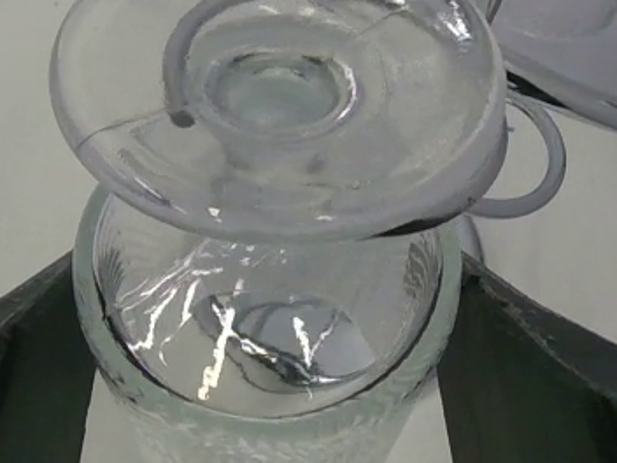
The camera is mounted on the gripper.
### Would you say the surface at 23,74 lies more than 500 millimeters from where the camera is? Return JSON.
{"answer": false}

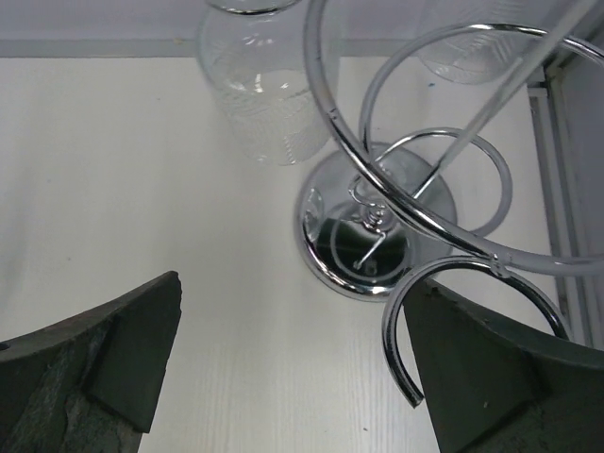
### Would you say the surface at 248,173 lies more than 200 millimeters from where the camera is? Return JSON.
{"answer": true}

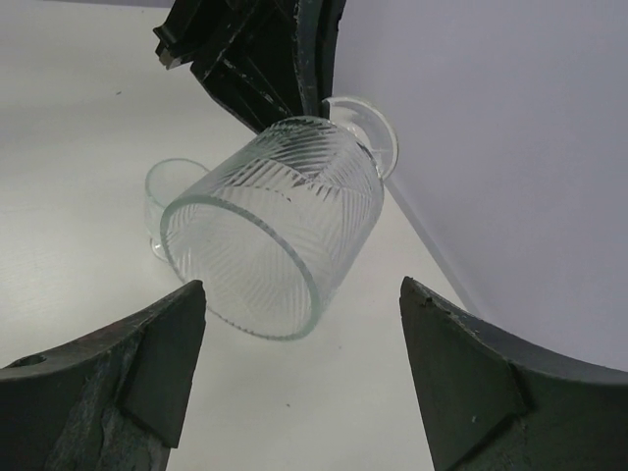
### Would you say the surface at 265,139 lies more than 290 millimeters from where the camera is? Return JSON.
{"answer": false}

